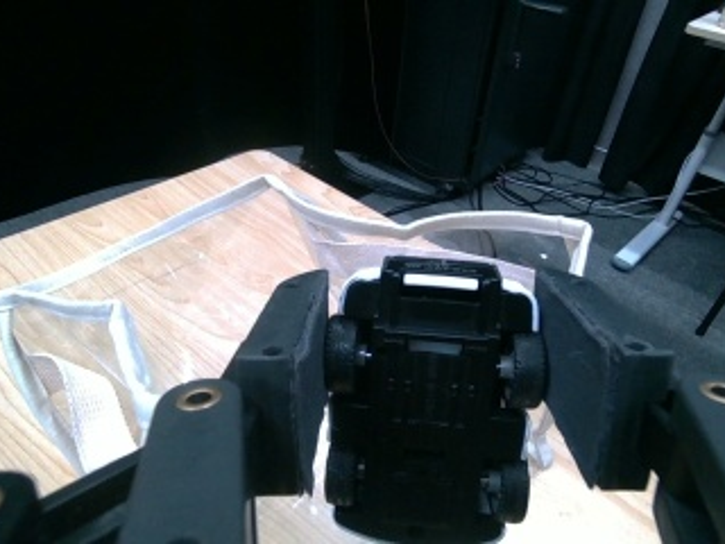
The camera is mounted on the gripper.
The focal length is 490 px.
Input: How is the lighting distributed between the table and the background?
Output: Bright table, very dark background.
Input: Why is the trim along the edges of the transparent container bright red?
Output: The trim is white, not red.
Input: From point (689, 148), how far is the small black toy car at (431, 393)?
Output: Roughly 2.02m
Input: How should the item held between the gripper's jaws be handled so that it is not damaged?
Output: Grip its sides gently but firmly.
